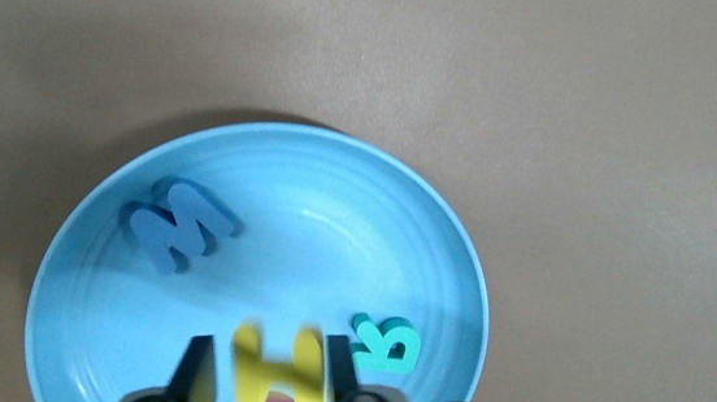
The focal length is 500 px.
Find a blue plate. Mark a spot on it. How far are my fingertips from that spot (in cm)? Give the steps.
Where the fingertips would meet: at (270, 359), depth ≈ 16.4 cm
Blue plate: at (343, 234), depth ≈ 22.9 cm
Forward = object depth − fingertip depth = 22.9 − 16.4 = 6.5 cm
Right of the fingertips ≈ 2.9 cm
Down from the fingertips ≈ -3.4 cm
Distance = √(forward² + right² + down²) = √(6.5² + 2.9² + (-3.4)²) = 7.9 cm
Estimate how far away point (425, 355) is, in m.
0.24
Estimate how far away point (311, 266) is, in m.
0.23
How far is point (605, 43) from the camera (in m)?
0.23
